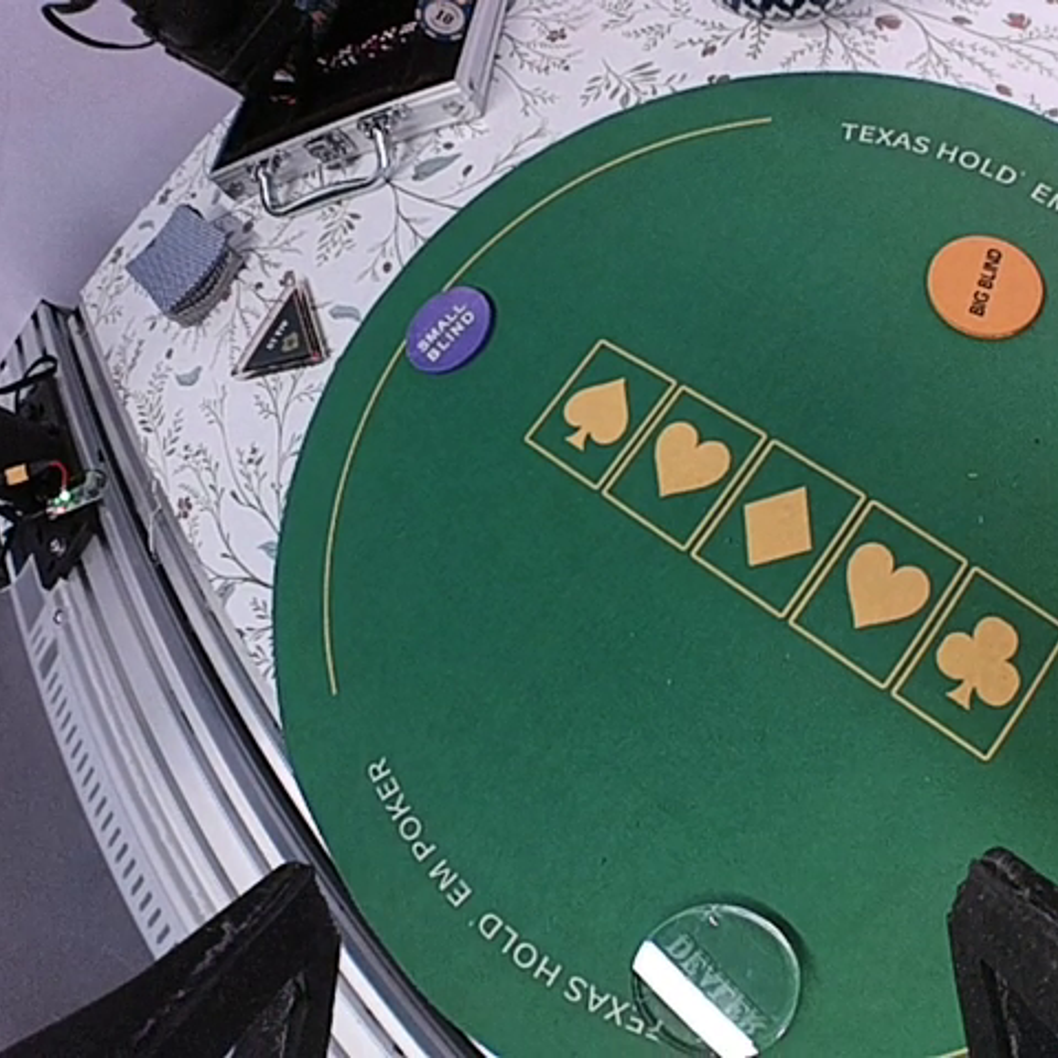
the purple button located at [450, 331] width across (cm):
5
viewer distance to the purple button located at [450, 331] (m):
0.34
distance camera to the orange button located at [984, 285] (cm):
27
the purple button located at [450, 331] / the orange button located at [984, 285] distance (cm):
24
